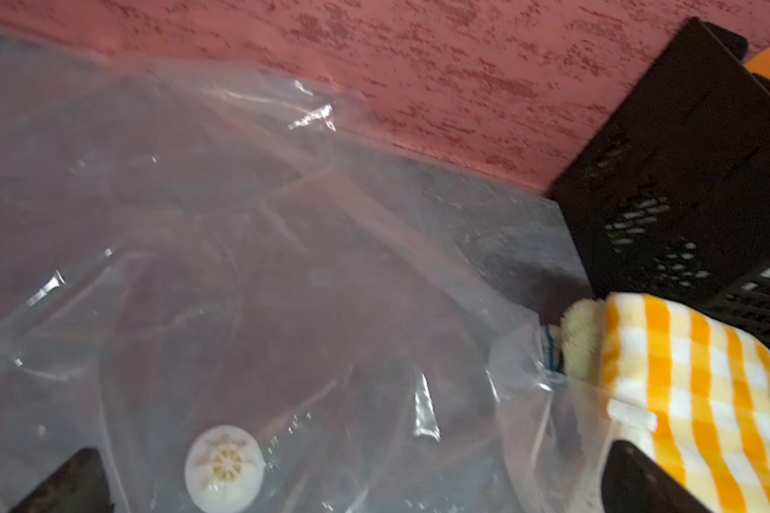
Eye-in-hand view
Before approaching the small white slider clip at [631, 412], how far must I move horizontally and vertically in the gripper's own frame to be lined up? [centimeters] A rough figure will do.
21 cm right, 23 cm down
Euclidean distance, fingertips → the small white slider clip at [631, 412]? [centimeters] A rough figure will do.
roughly 37 cm
